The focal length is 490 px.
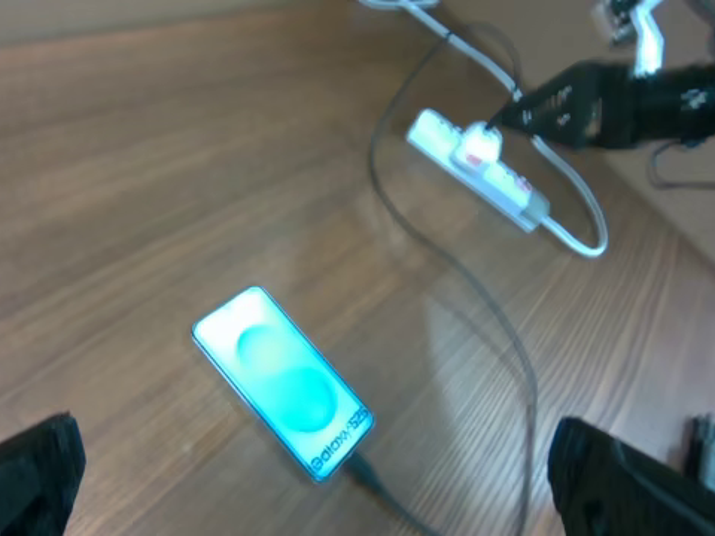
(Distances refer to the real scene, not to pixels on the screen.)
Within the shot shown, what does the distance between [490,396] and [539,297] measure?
0.548ft

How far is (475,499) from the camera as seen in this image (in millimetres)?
392

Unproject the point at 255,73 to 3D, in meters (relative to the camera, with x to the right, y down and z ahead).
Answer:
(-0.117, -0.221, 0.541)

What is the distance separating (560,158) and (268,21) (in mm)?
491

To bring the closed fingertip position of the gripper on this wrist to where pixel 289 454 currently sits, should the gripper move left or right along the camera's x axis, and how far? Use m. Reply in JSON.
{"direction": "left", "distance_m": 0.041}

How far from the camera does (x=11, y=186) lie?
0.341 m

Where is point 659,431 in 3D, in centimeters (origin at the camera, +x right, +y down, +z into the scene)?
(32.9, 17.8, 54.6)

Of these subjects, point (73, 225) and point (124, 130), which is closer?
point (73, 225)

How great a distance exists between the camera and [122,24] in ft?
1.583

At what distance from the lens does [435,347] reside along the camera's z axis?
45.5 cm

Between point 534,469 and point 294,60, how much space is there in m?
0.518

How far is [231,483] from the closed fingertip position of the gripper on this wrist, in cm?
25.2

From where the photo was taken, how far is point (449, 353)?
458 mm

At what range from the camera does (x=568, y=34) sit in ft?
2.695

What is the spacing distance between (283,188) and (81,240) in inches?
7.53

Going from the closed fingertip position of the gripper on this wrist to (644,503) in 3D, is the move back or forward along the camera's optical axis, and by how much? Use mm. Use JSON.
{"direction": "back", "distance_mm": 23}

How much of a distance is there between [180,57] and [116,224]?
23.1 cm

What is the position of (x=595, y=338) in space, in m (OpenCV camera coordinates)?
(0.275, 0.082, 0.579)

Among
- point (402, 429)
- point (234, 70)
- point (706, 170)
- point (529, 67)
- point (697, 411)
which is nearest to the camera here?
point (402, 429)

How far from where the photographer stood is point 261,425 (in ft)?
1.113

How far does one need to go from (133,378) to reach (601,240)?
2.092 ft

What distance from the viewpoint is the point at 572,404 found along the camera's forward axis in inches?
19.78

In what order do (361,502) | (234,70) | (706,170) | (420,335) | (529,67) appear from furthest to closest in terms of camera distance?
(529,67), (706,170), (234,70), (420,335), (361,502)

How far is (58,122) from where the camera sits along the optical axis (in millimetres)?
388

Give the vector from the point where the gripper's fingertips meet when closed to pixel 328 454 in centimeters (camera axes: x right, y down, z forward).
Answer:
(-1.4, 10.0, 24.8)

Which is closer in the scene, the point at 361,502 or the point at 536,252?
the point at 361,502

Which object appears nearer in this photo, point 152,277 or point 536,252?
point 152,277
